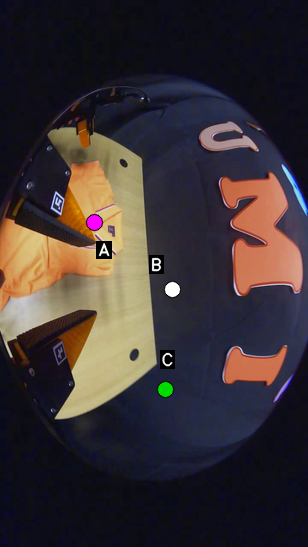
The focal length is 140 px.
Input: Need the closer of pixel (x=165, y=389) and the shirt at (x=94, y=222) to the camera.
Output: Going with the shirt at (x=94, y=222).
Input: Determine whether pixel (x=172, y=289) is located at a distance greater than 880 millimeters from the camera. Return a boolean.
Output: False
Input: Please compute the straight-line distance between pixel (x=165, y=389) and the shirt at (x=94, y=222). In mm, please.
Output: Just about 784 millimeters.
